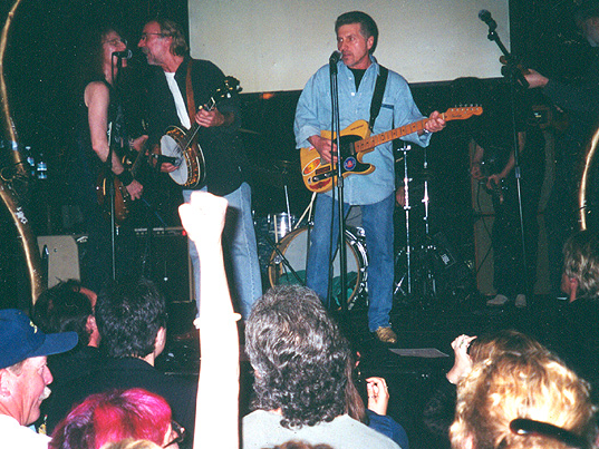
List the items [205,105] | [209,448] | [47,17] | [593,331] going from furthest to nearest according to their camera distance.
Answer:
[47,17], [205,105], [593,331], [209,448]

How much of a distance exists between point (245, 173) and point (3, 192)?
6.31ft

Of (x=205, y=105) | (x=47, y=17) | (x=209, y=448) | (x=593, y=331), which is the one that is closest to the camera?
(x=209, y=448)

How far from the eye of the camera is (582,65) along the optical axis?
6.29 meters

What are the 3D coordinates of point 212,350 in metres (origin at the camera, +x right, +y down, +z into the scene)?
(-0.18, 0.25, 0.97)

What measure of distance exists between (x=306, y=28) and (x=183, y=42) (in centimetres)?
186

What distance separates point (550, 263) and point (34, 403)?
4728 millimetres

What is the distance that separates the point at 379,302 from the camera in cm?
371

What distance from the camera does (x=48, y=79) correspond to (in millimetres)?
4932

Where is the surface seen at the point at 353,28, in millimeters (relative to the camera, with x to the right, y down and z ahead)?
(426, -1571, 3876)

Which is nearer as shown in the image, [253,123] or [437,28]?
[437,28]

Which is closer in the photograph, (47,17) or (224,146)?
(224,146)

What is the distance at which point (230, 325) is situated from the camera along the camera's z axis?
0.98 meters

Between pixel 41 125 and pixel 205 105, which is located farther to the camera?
pixel 41 125

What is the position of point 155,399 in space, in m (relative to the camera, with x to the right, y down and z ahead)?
(-0.38, 0.46, 1.26)

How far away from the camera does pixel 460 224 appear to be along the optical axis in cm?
699

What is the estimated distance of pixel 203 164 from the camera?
3733 mm

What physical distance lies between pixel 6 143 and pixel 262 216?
112 inches

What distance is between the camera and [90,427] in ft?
3.79

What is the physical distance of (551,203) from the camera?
4888mm

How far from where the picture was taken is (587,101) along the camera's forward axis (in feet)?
12.7

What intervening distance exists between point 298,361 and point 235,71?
15.2 feet

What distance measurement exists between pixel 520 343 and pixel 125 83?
502 centimetres
